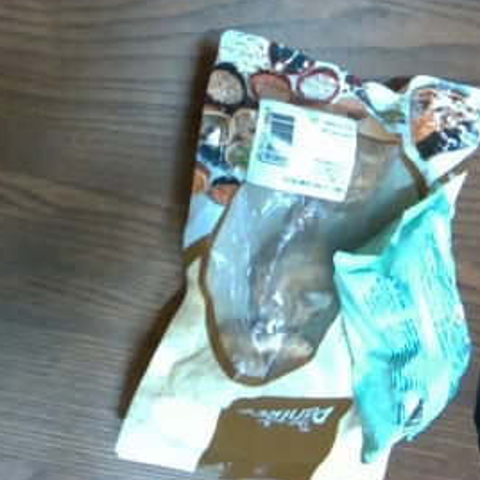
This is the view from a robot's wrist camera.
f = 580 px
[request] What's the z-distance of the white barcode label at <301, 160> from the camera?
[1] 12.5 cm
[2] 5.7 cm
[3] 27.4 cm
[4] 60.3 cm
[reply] [3] 27.4 cm
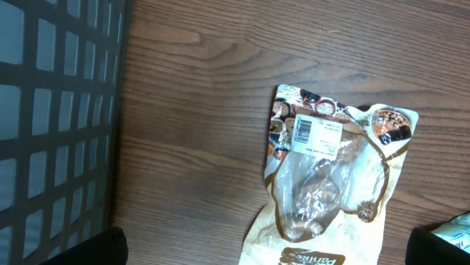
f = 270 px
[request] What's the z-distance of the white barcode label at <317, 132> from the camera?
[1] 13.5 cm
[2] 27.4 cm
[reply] [2] 27.4 cm
